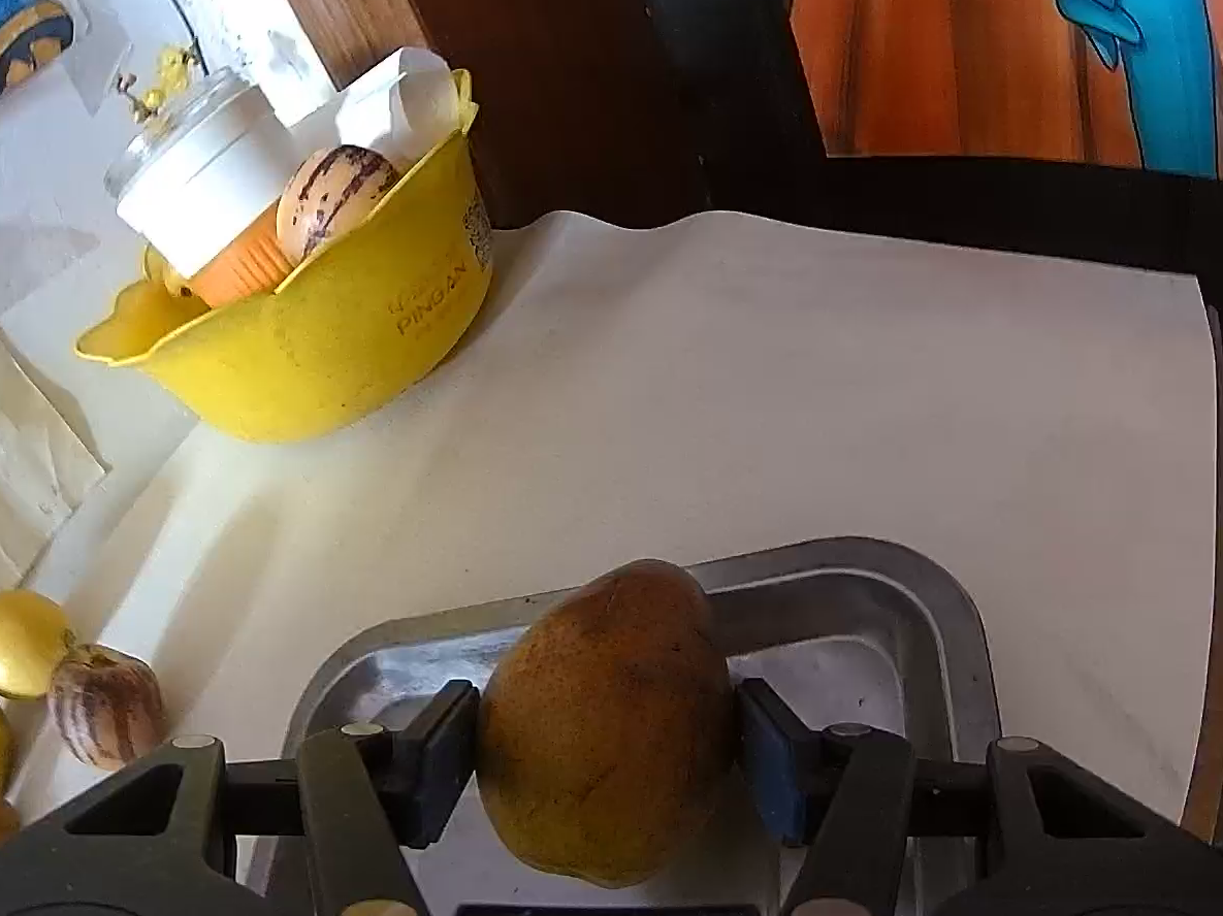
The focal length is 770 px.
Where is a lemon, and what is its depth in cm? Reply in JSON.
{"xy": [21, 636], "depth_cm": 27.7}
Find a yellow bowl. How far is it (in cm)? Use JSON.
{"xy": [279, 366], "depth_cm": 27.9}
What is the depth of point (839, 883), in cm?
6.1
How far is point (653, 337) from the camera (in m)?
0.30
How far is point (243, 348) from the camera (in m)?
0.26
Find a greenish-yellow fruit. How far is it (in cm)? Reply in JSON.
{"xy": [606, 734], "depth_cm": 11.6}
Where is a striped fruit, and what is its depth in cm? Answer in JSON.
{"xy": [101, 696], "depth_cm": 22.8}
